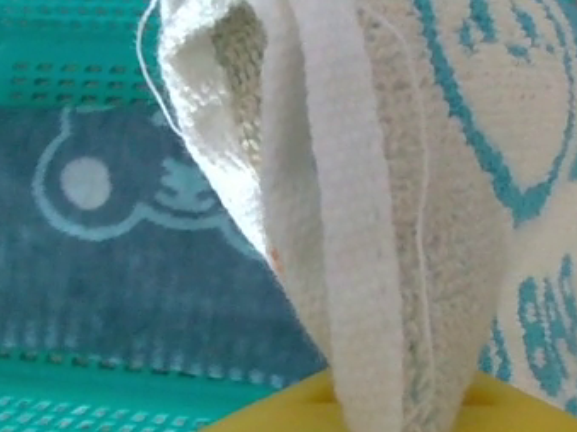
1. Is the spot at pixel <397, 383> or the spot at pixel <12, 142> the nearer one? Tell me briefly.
Should be the spot at pixel <397, 383>.
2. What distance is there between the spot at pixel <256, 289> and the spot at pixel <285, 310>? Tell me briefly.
Looks like 0.7 in.
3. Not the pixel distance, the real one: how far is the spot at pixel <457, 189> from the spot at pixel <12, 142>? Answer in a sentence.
They're about 13.4 in apart.
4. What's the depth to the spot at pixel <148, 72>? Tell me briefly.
15.3 in.
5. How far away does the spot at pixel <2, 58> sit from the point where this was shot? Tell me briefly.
Around 16.1 in.
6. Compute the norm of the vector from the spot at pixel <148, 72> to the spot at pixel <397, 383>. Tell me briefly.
Approximately 13.7 in.
